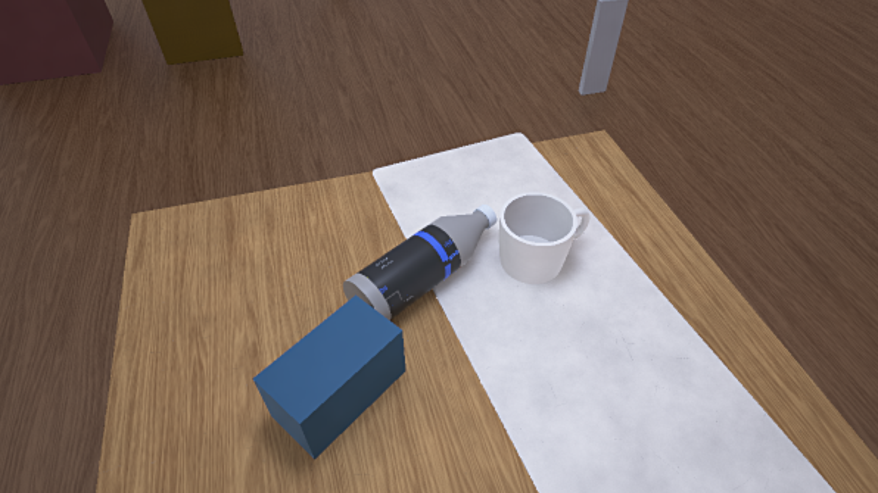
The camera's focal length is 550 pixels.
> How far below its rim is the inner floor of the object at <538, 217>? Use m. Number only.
0.067
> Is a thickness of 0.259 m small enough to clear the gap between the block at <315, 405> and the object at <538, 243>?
No.
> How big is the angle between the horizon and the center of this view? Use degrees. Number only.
47
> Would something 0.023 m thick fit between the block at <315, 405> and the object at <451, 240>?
No.
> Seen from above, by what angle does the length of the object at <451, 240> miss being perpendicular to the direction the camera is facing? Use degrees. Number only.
44
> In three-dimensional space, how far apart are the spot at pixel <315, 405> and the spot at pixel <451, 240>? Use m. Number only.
0.244
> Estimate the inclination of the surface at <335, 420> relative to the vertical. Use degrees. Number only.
0
